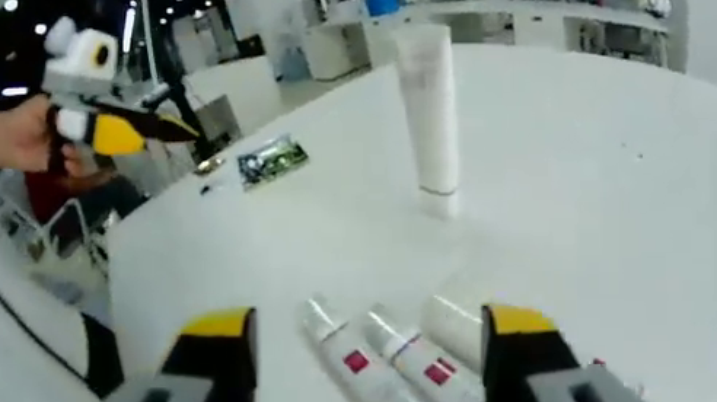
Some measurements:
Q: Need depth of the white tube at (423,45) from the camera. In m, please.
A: Approximately 0.22 m.
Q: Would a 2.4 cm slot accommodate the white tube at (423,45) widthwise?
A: no
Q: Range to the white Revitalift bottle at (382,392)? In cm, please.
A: Roughly 15 cm.
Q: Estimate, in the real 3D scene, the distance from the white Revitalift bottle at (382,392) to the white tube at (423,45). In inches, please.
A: That's roughly 10 in.
